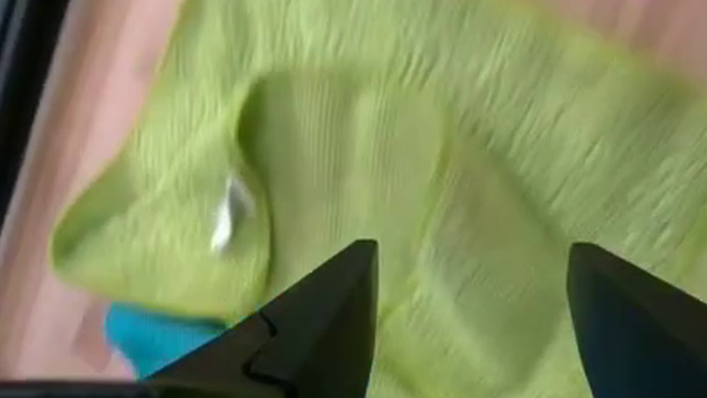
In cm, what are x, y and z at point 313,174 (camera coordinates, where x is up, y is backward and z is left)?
(1.0, -23.7, 1.5)

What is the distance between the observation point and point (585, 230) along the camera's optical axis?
18.8cm

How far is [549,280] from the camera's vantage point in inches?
7.35

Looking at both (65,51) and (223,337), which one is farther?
(65,51)

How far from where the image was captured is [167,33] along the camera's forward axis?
10.62 inches

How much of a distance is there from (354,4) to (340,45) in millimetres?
17

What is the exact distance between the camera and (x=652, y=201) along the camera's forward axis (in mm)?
177

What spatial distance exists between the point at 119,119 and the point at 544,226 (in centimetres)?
20.3

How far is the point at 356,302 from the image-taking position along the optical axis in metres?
0.084

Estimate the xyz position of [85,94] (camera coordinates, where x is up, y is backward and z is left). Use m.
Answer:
(0.051, -0.295, 0.127)

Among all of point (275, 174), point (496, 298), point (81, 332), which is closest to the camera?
point (496, 298)

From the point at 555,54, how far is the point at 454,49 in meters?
0.037

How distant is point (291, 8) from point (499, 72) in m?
0.092

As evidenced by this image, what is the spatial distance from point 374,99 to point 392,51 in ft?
0.064

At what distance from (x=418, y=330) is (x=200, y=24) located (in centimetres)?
16.1

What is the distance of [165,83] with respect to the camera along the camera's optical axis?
27.3 centimetres

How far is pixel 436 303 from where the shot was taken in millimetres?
204

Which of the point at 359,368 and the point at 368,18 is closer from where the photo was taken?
the point at 359,368

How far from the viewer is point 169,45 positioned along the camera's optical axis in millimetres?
270

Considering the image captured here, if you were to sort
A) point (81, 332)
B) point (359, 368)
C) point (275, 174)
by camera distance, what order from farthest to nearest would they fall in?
point (81, 332) → point (275, 174) → point (359, 368)

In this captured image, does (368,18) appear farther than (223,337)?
Yes

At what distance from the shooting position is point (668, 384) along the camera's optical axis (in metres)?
0.069

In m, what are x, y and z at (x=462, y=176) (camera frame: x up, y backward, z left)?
(0.008, -0.195, -0.037)
